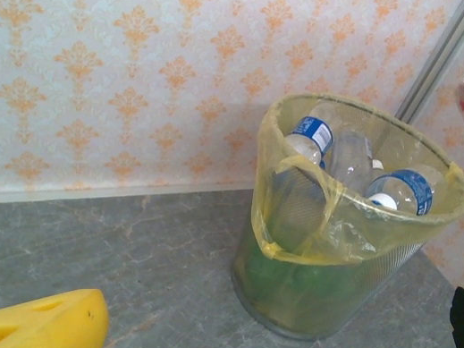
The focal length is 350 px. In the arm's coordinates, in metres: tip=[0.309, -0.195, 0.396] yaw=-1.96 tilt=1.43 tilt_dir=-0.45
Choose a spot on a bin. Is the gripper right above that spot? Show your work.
Bin: pixel (318, 248)
Going straight down, the gripper lands: below the picture
Offset right in the picture ≈ 0.101 m
Offset up in the picture ≈ 0.194 m
Picture right, in the arm's axes = (cos(yaw), sin(yaw)) = (cos(-1.96), sin(-1.96)) = (-0.379, -0.925)
Picture up, in the arm's axes = (-sin(yaw), cos(yaw)) = (0.925, -0.379)
Move = offset right × picture right + offset up × picture up = 0.101 × (-0.379, -0.925) + 0.194 × (0.925, -0.379) = (0.141, -0.167) m
Goal = tip + move = (0.309, -0.195) + (0.141, -0.167) = (0.450, -0.362) m
Distance to move = √(0.141² + (-0.167)²) = 0.219 m
Lined up (within 0.02 m)? 0.219 ≥ 0.02, so no
